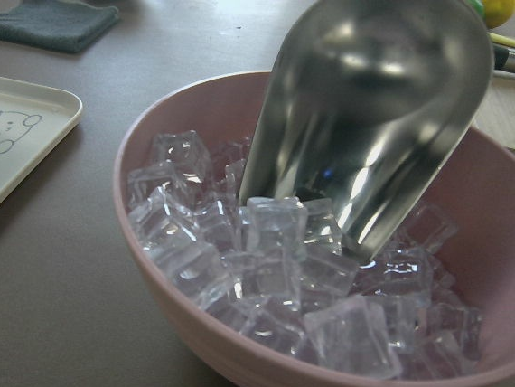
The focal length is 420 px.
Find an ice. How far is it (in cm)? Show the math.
Pixel: (345, 350)
Edge pixels: (319, 353), (386, 332)
Apparent span = √((386 - 319)² + (353 - 332)²) = 70 px
Physical span ≈ 2.7 cm
Depth = focal length × physical span / apparent span = 420 × 2.7 / 70 = 16.2 cm
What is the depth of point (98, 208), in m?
0.30
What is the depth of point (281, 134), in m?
0.21
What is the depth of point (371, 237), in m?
0.21
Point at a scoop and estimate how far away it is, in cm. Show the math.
Pixel: (379, 81)
Edge pixels: (275, 63), (452, 151)
Apparent span = √((452 - 275)² + (151 - 63)²) = 198 px
Physical span ≈ 9.5 cm
Depth = focal length × physical span / apparent span = 420 × 9.5 / 198 = 20.2 cm
